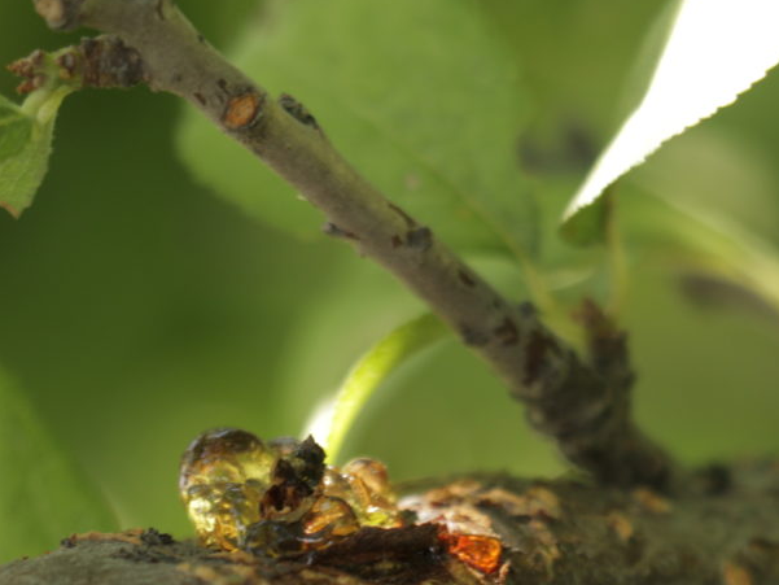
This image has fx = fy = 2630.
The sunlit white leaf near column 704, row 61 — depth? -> Roughly 23.9cm.
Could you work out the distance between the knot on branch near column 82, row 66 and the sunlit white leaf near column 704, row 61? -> Around 5.8cm, point to point.
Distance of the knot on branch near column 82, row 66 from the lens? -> About 22.4cm from the camera.
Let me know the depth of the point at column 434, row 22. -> I'd say 30.0cm.
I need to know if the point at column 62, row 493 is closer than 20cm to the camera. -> no
